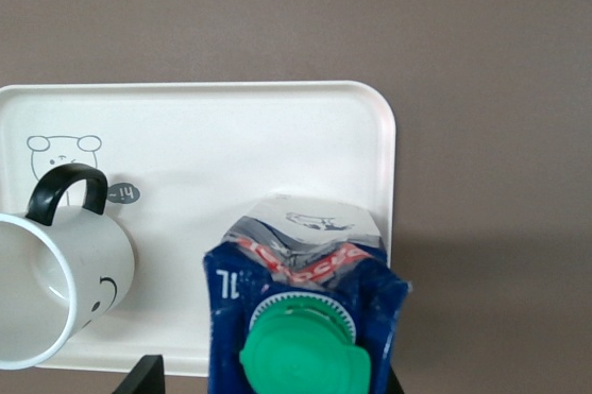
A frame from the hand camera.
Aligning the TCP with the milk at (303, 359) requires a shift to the right.
